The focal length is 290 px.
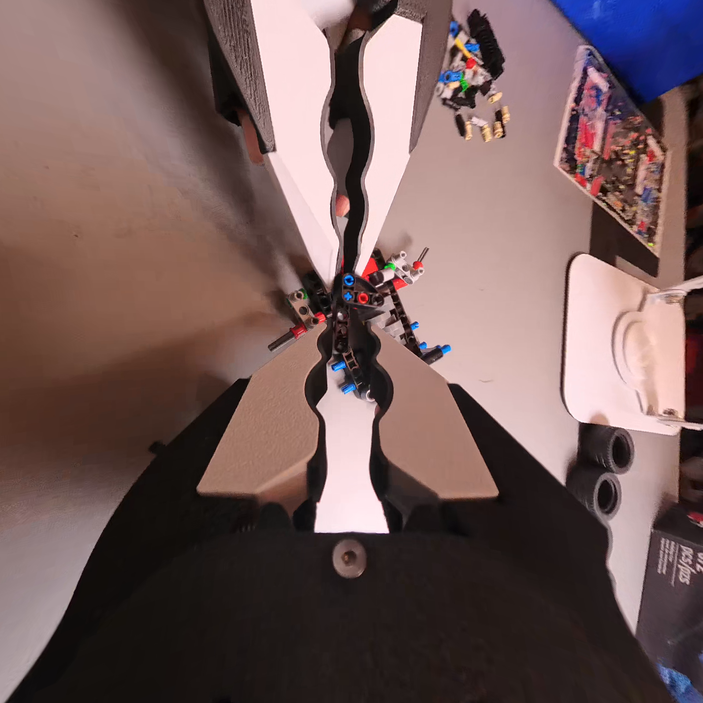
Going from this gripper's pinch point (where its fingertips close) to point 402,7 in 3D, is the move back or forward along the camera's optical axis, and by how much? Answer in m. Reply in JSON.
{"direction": "back", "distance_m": 0.048}

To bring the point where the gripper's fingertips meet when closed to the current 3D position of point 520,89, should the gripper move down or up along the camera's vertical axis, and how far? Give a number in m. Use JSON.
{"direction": "up", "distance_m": 0.237}

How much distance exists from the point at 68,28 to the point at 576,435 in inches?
17.87

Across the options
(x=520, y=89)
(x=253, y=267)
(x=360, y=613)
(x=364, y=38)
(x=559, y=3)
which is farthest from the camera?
(x=559, y=3)

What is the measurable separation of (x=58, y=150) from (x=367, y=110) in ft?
0.50

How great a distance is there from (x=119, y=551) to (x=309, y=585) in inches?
1.43

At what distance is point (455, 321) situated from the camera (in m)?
0.23

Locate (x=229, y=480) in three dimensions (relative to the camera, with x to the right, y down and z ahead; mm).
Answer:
(-27, 29, 65)

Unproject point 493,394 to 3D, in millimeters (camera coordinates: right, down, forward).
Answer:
(117, 36, 245)

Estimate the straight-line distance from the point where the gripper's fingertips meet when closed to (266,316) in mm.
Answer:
57

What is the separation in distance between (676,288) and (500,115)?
0.26 m

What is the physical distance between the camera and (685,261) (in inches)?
70.09

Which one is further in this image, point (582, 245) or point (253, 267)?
point (582, 245)

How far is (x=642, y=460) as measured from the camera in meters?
0.32

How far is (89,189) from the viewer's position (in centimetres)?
14.8

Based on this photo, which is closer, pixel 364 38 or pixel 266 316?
pixel 364 38

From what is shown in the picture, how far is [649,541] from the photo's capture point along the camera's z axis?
1.047 feet

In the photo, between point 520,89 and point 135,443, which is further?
point 520,89

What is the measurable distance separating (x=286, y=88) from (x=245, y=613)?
140 mm

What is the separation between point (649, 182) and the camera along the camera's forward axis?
1.210 feet

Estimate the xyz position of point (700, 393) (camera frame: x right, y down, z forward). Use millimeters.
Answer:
(1630, 196, 1379)

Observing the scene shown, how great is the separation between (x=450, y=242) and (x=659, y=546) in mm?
390

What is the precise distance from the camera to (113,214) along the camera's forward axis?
151 mm

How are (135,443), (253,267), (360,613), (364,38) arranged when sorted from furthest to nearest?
1. (253,267)
2. (135,443)
3. (364,38)
4. (360,613)

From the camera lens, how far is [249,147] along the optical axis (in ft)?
0.44

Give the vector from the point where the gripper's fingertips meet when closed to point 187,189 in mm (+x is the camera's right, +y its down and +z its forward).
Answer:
(-92, -76, 12)

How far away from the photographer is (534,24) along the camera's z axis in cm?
29.8
